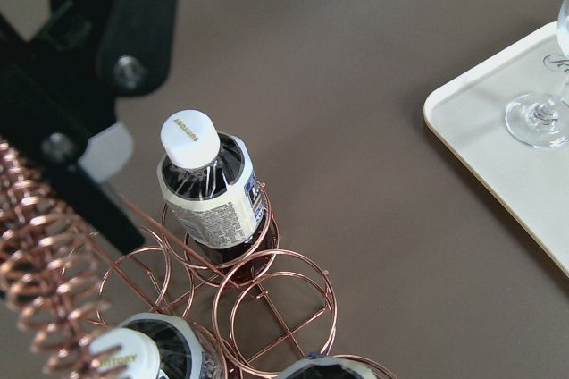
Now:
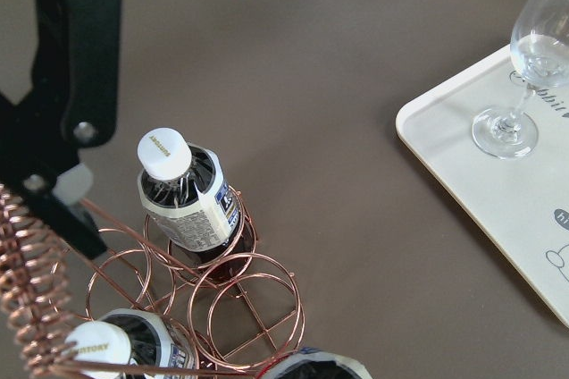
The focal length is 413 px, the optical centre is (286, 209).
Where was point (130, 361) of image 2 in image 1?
[159, 373]
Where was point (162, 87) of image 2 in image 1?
[172, 75]
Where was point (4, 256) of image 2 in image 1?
[17, 254]
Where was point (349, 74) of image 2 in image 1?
[372, 60]
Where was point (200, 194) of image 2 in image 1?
[228, 185]
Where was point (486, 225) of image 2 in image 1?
[524, 219]
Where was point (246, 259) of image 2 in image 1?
[270, 257]
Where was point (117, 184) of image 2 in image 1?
[127, 178]
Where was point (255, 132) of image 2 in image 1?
[272, 122]
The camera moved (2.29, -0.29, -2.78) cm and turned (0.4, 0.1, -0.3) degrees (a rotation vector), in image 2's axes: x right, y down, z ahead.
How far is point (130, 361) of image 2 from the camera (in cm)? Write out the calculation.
Match in image 1: (159, 373)
Lens distortion: small
Corrected for the turn = (159, 373) rotated by (-0.4, -0.1, 0.3) degrees = (157, 376)
Disparity in x = 157 - 130 = 27 px
Pixels from centre = 157 - 286 = -129 px
Depth = (focal length × move right - pixels from centre × move ahead) / disparity = (413 × 2.29 - (-129) × (-2.78)) / 27 = (945.77 - 358.62) / 27 = 587.15 / 27 = 21.7 cm
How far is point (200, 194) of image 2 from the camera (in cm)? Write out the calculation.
Match in image 1: (228, 185)
Lens distortion: small
Corrected for the turn = (228, 185) rotated by (-0.4, -0.1, 0.3) degrees = (227, 188)
Disparity in x = 227 - 200 = 27 px
Pixels from centre = 227 - 286 = -59 px
Depth = (focal length × move right - pixels from centre × move ahead) / disparity = (413 × 2.29 - (-59) × (-2.78)) / 27 = (945.77 - 164.02) / 27 = 781.75 / 27 = 29.0 cm
